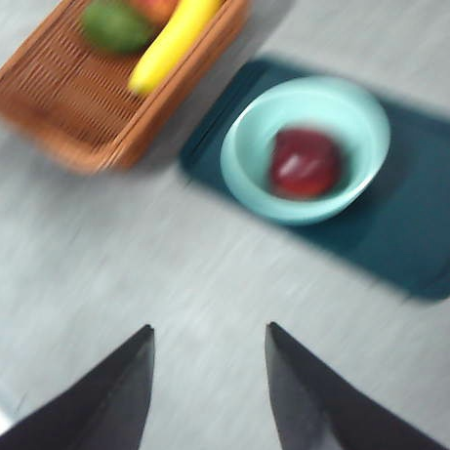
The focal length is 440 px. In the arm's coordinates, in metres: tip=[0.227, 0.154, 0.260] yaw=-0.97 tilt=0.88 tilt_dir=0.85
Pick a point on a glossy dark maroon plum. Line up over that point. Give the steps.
Glossy dark maroon plum: at (305, 170)
Spot straight below the gripper: (298, 414)
Offset right in the picture ~ 0.026 m
Offset up in the picture ~ 0.171 m
Picture right, in the arm's axes = (cos(yaw), sin(yaw)) = (cos(-0.97), sin(-0.97)) = (0.565, -0.825)
Picture up, in the arm's axes = (-sin(yaw), cos(yaw)) = (0.825, 0.565)
Move = offset right * picture right + offset up * picture up = 0.026 * (0.565, -0.825) + 0.171 * (0.825, 0.565) = (0.156, 0.075) m
Goal = tip + move = (0.227, 0.154) + (0.156, 0.075) = (0.383, 0.229) m
Length of the move = sqrt(0.156**2 + 0.075**2) = 0.173 m
Lined up before moving (within 0.02 m)? 0.173 >= 0.02, so no
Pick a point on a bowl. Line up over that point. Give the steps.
Bowl: at (333, 106)
Spot straight below the gripper: (298, 414)
Offset right in the picture ~ 0.054 m
Offset up in the picture ~ 0.233 m
Picture right, in the arm's axes = (cos(yaw), sin(yaw)) = (cos(-0.97), sin(-0.97)) = (0.565, -0.825)
Picture up, in the arm's axes = (-sin(yaw), cos(yaw)) = (0.825, 0.565)
Move = offset right * picture right + offset up * picture up = 0.054 * (0.565, -0.825) + 0.233 * (0.825, 0.565) = (0.223, 0.087) m
Goal = tip + move = (0.227, 0.154) + (0.223, 0.087) = (0.450, 0.241) m
Length of the move = sqrt(0.223**2 + 0.087**2) = 0.239 m
Lined up before moving (within 0.02 m)? 0.239 >= 0.02, so no
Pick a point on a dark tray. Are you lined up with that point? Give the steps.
Dark tray: at (416, 228)
Spot straight below the gripper: (298, 414)
Offset right in the picture ~ 0.104 m
Offset up in the picture ~ 0.135 m
Picture right, in the arm's axes = (cos(yaw), sin(yaw)) = (cos(-0.97), sin(-0.97)) = (0.565, -0.825)
Picture up, in the arm's axes = (-sin(yaw), cos(yaw)) = (0.825, 0.565)
Move = offset right * picture right + offset up * picture up = 0.104 * (0.565, -0.825) + 0.135 * (0.825, 0.565) = (0.170, -0.010) m
Goal = tip + move = (0.227, 0.154) + (0.170, -0.010) = (0.397, 0.144) m
Length of the move = sqrt(0.170**2 + (-0.010)**2) = 0.170 m
Lined up (within 0.02 m)? 0.170 >= 0.02, so no
